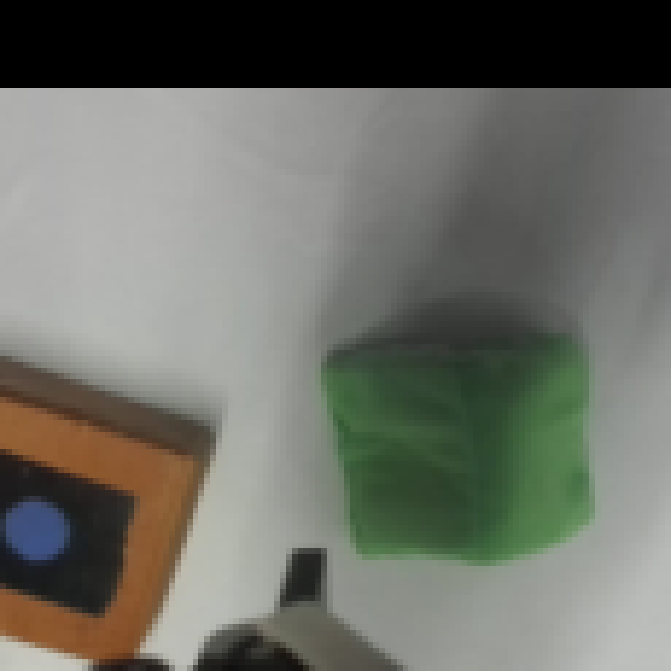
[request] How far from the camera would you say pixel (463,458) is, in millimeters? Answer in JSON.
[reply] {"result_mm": 224}
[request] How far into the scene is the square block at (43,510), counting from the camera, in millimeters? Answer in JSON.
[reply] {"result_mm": 238}
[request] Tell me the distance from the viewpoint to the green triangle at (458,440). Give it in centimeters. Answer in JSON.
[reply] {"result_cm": 22.4}
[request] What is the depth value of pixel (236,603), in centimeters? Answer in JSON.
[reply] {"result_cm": 27.8}
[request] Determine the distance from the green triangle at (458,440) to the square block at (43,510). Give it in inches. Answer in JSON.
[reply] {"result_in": 5.6}
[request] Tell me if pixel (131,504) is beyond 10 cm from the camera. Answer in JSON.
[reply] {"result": true}
